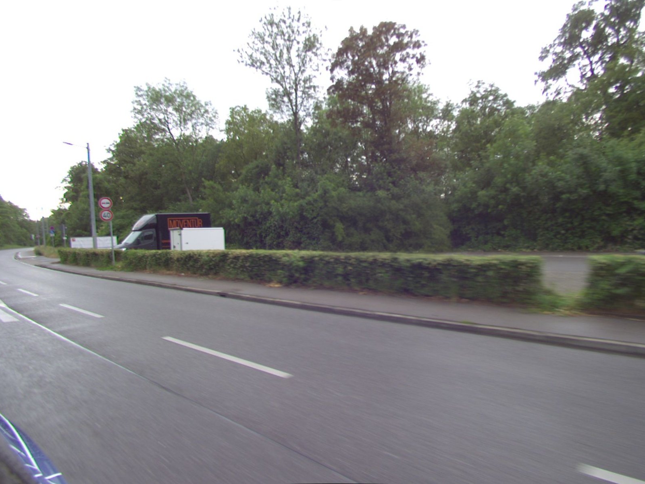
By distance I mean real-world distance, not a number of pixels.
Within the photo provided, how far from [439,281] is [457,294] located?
1.63ft

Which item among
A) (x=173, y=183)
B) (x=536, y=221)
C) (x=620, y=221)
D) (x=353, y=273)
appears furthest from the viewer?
(x=173, y=183)

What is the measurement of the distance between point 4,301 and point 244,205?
25.3 metres

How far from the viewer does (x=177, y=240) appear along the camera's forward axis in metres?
21.9

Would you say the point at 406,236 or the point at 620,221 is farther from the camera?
the point at 406,236

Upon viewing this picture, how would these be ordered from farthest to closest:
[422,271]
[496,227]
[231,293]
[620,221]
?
[496,227] > [620,221] > [231,293] > [422,271]

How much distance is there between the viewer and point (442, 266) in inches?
324

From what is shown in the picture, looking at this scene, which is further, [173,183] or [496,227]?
[173,183]

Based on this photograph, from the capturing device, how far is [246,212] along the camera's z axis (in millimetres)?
34663

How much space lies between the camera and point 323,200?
1152 inches

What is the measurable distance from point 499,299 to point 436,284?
1.33 meters

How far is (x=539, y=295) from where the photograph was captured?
7.05m

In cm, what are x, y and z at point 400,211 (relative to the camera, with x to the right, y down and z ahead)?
(493, -189, 2502)

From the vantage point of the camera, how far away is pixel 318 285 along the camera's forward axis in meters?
10.8

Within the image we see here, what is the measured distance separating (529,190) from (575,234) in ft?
10.9

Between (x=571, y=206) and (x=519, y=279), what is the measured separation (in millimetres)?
16971

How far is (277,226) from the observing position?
31261 mm

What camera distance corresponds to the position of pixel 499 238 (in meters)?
24.2

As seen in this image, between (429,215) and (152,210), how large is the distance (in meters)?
38.7

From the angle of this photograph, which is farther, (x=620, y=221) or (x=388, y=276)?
(x=620, y=221)

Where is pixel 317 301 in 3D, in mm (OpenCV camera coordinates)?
(-99, 1311, 9182)

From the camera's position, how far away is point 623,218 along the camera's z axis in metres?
19.8

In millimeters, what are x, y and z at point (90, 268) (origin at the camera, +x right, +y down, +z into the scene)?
(-14028, 1545, 25027)
